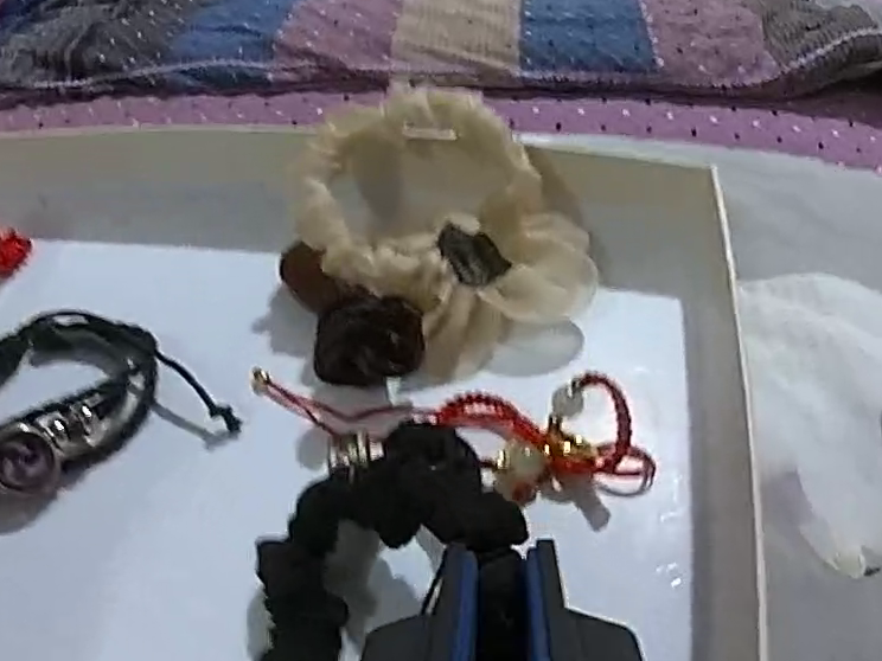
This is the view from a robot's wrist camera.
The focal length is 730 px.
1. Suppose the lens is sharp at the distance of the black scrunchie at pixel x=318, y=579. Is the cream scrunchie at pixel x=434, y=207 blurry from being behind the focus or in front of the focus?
Behind the focus
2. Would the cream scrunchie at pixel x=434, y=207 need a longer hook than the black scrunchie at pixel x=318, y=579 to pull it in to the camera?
Yes
